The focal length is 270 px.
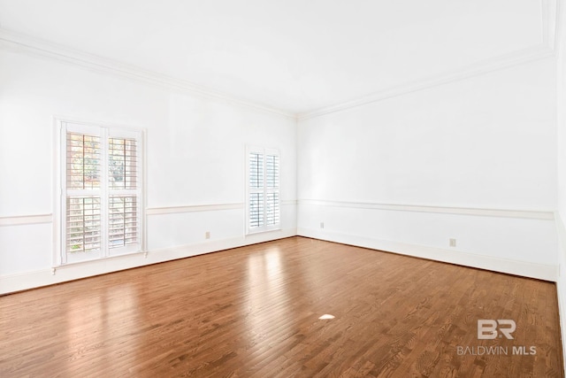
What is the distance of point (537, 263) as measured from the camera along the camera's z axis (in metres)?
3.35

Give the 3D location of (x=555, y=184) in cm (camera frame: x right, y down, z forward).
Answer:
(333, -5, 325)

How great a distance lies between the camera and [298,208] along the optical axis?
643 cm

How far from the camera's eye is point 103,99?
3.66m

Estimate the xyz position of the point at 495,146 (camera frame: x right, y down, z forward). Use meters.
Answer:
(2.92, -0.58, 3.66)

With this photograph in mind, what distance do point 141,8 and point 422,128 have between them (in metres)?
4.15

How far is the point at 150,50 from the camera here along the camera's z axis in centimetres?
339

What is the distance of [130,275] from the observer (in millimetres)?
3596

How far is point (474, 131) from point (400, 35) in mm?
1869

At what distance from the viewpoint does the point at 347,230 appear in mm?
5418

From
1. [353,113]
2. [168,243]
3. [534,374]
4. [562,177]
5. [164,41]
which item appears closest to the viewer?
[534,374]

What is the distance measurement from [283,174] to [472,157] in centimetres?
354

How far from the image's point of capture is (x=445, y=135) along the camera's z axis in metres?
4.12

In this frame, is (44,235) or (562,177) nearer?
(562,177)

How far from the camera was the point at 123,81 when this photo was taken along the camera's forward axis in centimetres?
384

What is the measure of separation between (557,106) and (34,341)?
5.70 m

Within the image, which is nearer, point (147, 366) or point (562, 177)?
point (147, 366)

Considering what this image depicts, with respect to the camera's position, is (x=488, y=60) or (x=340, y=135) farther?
(x=340, y=135)

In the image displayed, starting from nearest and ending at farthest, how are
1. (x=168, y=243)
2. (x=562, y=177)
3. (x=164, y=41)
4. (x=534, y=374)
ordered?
(x=534, y=374)
(x=562, y=177)
(x=164, y=41)
(x=168, y=243)

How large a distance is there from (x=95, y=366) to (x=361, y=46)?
3.96 metres

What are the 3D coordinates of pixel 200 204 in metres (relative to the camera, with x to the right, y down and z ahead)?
(-1.45, 0.26, 4.68)

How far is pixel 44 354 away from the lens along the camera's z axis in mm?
1922

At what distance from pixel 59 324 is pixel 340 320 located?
2.47m
